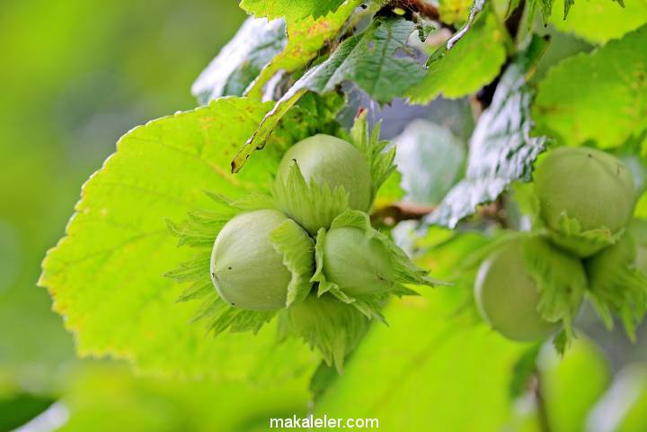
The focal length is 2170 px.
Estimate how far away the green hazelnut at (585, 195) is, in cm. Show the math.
Edges: (584, 147), (584, 257)
True size ≈ 2.0 cm
Apparent size = 257 - 147 = 110 px
Depth = focal length * true size / apparent size = 2170 * 2.0 / 110 = 39.5 cm
